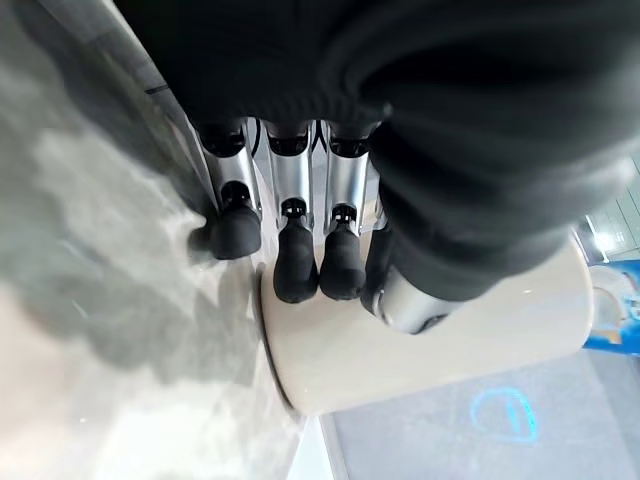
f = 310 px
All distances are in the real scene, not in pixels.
The distance of the spot at pixel (x=339, y=346) from the spot at pixel (x=340, y=359) is about 0.6 centimetres.
The spot at pixel (x=163, y=251) sits 7.5 centimetres from the camera.
The estimated distance from the spot at pixel (x=94, y=309) to the spot at pixel (x=163, y=251) is 2.6 centimetres.
